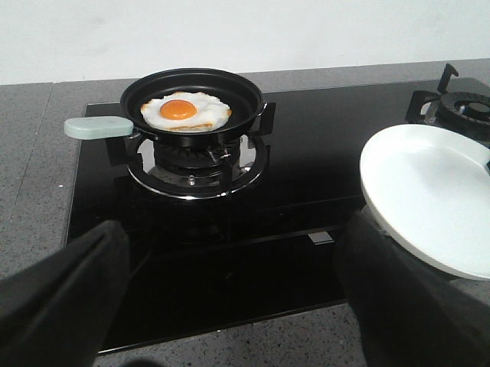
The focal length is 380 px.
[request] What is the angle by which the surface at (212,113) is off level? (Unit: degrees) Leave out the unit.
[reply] 5
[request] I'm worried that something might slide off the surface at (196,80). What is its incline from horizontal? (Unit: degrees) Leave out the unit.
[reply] 57
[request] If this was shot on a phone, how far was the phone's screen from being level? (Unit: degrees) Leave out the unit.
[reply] 50
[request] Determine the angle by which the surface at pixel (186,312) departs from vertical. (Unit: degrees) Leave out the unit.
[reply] 89
